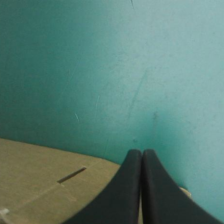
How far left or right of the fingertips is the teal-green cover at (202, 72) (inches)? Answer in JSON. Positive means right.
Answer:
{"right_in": 2.8}
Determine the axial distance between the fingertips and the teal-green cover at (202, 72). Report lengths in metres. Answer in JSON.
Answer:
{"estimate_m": 0.169}
